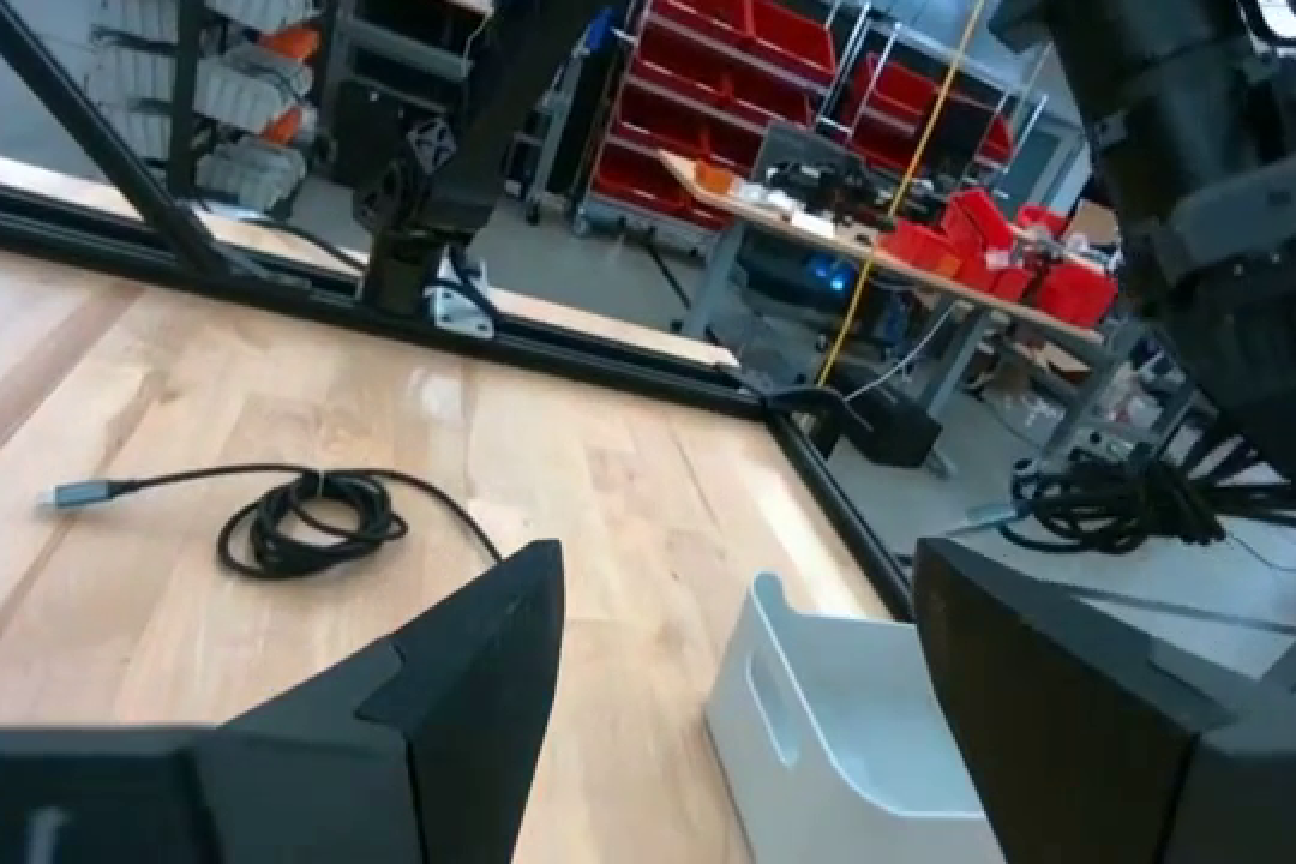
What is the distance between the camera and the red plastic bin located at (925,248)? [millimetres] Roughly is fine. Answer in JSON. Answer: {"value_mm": 2617}
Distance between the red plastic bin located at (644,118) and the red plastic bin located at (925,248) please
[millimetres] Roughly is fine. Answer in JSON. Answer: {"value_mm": 1732}
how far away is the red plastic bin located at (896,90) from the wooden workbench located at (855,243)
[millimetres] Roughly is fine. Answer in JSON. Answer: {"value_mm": 1822}
